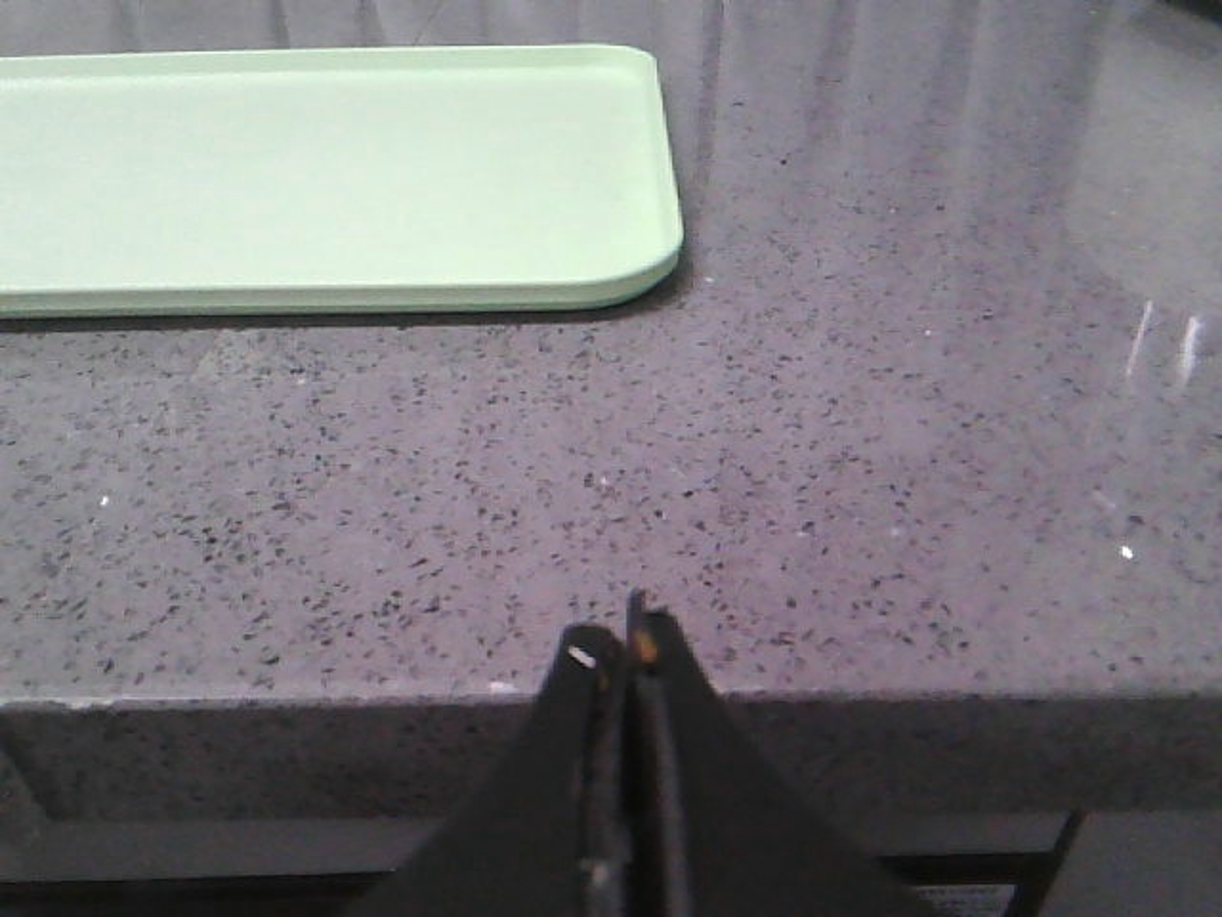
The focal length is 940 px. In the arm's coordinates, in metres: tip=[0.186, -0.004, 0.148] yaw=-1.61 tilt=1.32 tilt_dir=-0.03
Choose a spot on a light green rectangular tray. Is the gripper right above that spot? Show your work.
Light green rectangular tray: pixel (384, 180)
Where the gripper would land: (645, 894)
Error right in the image ~ -0.089 m
Error up in the image ~ 0.278 m
Image right, in the arm's axes = (cos(yaw), sin(yaw)) = (cos(-1.61), sin(-1.61)) = (-0.039, -0.999)
Image up, in the arm's axes = (-sin(yaw), cos(yaw)) = (0.999, -0.039)
Move = error right * image right + error up * image up = -0.089 * (-0.039, -0.999) + 0.278 * (0.999, -0.039) = (0.281, 0.078) m
New position = tip + move = (0.186, -0.004) + (0.281, 0.078) = (0.467, 0.074) m
Length of the move = sqrt(0.281**2 + 0.078**2) = 0.292 m
Lined up (within 0.02 m)? 0.292 >= 0.02, so no
